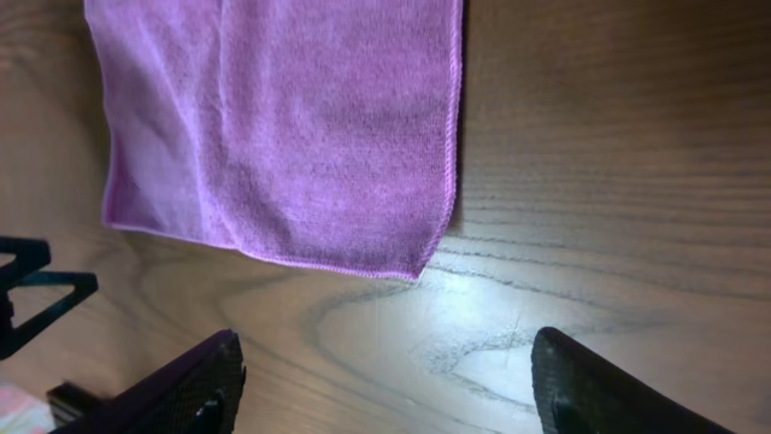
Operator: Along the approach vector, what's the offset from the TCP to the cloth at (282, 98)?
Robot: About 6.3 inches
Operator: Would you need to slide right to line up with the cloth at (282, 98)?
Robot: Nope
